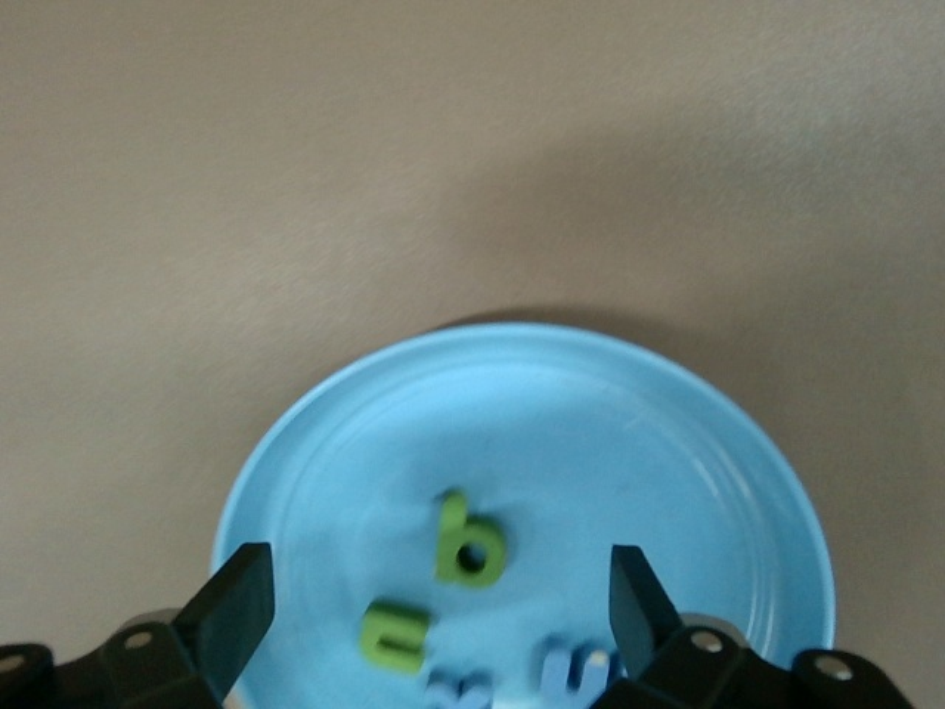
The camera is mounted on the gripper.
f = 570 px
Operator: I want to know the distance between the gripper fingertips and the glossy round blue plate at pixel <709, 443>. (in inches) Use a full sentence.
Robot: The separation between the fingertips and the glossy round blue plate at pixel <709, 443> measures 3.7 in.
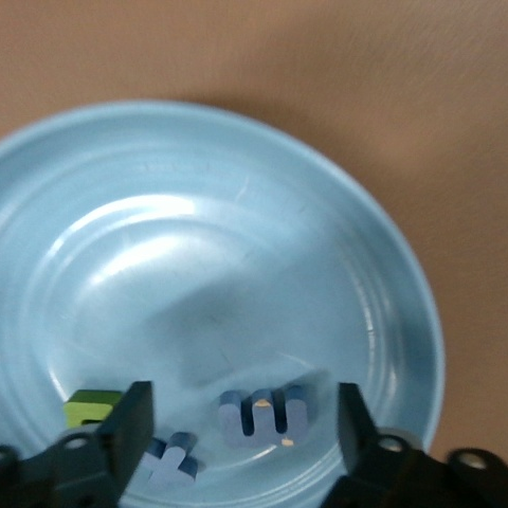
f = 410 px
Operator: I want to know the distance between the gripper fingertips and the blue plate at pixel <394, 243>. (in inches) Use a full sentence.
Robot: The separation between the fingertips and the blue plate at pixel <394, 243> measures 3.5 in.
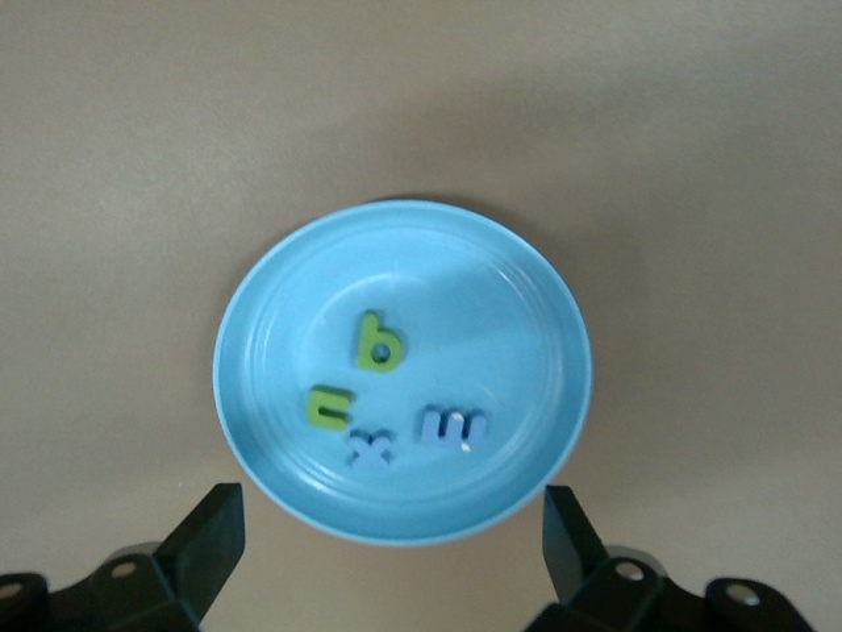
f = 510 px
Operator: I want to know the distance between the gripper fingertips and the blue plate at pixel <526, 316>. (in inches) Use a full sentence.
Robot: The separation between the fingertips and the blue plate at pixel <526, 316> measures 5.9 in.
